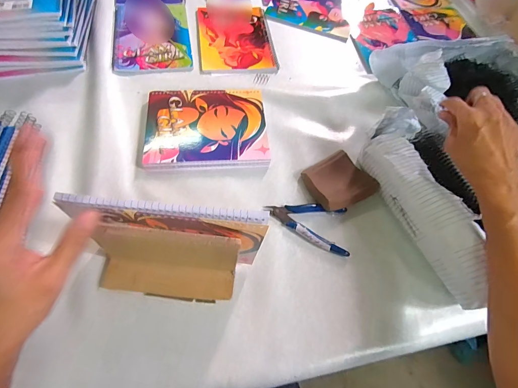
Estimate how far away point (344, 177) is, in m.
0.457
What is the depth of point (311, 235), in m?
0.425
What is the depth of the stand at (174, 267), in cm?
34.3
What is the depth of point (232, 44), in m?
0.635
